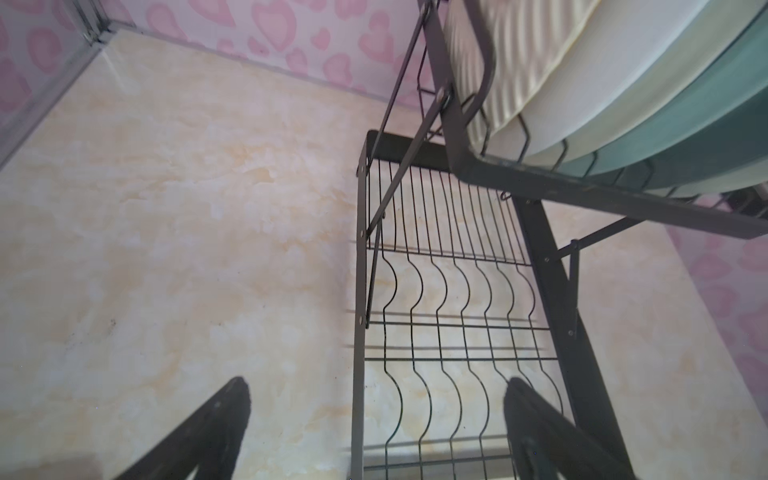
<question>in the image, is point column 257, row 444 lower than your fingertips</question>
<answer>Yes</answer>
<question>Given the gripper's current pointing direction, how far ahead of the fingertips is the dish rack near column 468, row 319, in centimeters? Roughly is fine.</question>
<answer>Approximately 22 centimeters</answer>
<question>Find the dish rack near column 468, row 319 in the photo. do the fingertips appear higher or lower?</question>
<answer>Lower</answer>
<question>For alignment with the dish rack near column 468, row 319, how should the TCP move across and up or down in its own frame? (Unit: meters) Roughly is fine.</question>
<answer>0.13 meters right / 0.17 meters down</answer>
